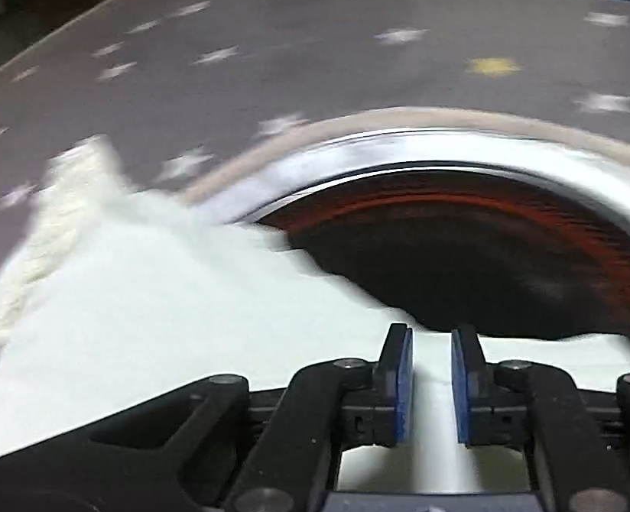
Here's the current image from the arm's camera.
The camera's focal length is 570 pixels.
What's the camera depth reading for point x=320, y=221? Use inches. 10.3
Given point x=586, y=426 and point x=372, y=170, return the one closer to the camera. point x=586, y=426
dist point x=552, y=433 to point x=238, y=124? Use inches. 11.4
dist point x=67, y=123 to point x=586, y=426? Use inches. 16.4
